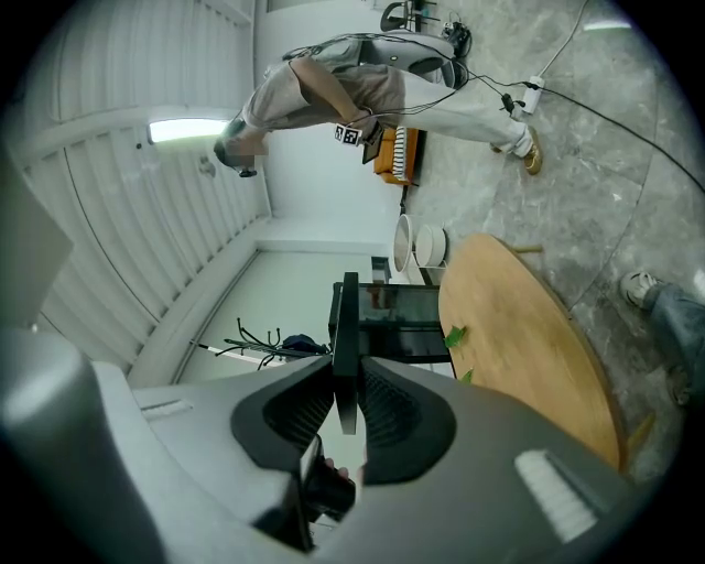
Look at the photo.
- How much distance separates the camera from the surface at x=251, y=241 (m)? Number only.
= 2.60
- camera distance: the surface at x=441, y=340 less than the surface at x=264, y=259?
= yes
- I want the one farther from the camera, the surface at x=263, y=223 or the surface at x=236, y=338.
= surface at x=263, y=223
